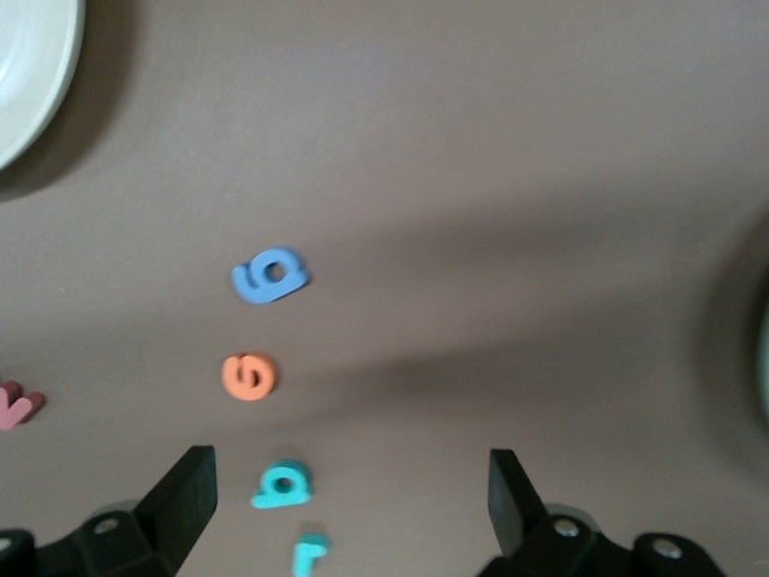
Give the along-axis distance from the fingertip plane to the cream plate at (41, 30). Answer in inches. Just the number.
2.4

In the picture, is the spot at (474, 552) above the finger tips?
no

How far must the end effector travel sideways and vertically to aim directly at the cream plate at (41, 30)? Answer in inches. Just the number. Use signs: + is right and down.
(-5.6, -6.6)

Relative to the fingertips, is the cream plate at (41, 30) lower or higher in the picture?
higher

